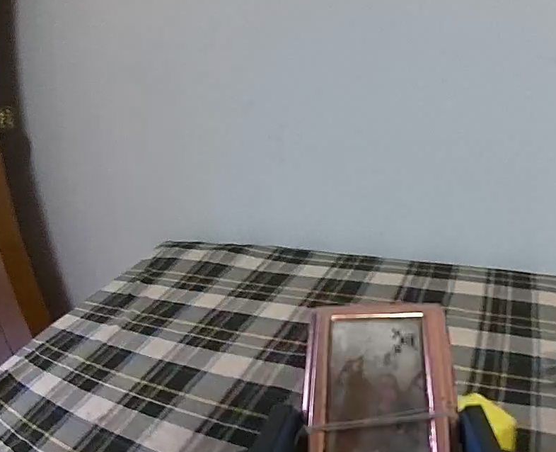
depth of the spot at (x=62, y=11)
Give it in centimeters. 52
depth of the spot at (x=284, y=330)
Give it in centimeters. 30
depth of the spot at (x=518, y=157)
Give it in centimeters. 32
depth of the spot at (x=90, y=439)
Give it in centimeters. 22
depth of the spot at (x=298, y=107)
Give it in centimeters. 40
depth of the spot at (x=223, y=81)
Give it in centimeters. 43
